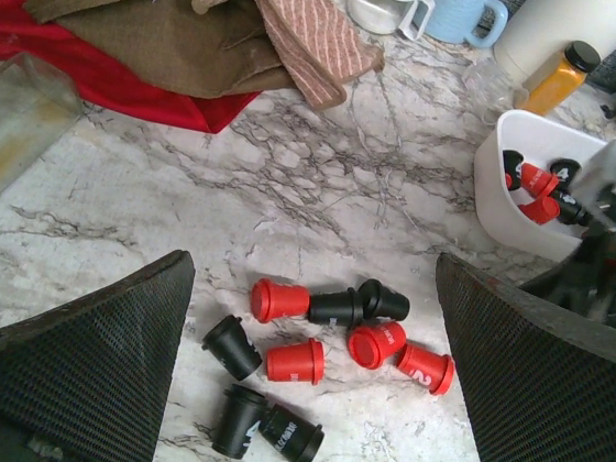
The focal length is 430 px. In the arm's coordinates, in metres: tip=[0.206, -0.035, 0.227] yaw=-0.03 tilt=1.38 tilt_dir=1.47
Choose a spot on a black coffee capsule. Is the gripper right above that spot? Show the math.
Black coffee capsule: at (228, 343)
Where the gripper would land: (226, 354)
Error right in the image ≈ 0.001 m
Error up in the image ≈ 0.007 m
Image right, in the arm's axes = (cos(yaw), sin(yaw)) = (cos(-0.03), sin(-0.03)) = (1.000, -0.030)
Image up, in the arm's axes = (-sin(yaw), cos(yaw)) = (0.030, 1.000)
Move = error right × image right + error up × image up = 0.001 × (1.000, -0.030) + 0.007 × (0.030, 1.000) = (0.001, 0.007) m
New position = tip + move = (0.206, -0.035) + (0.001, 0.007) = (0.207, -0.028) m
Length of the move = √(0.001² + 0.007²) = 0.007 m
Lined up (within 0.02 m)? 0.007 < 0.02, so yes
